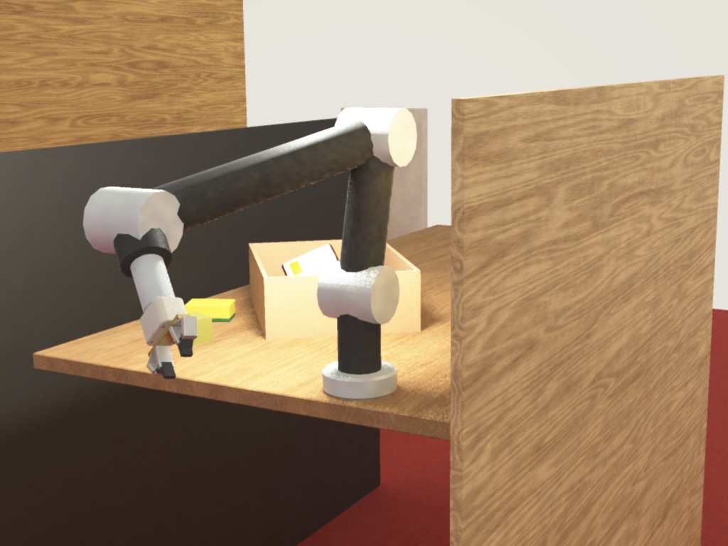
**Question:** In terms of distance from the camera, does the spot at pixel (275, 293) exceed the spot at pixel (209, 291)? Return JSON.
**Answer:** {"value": false}

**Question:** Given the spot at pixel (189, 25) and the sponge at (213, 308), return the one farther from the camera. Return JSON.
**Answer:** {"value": "spot at pixel (189, 25)"}

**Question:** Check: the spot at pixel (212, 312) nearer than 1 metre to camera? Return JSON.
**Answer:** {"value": false}

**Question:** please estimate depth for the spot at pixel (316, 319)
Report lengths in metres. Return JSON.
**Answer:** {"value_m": 2.06}

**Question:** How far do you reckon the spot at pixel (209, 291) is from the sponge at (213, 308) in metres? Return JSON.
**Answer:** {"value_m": 0.61}

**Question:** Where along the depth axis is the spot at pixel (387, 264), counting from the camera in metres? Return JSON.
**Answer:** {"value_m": 2.35}

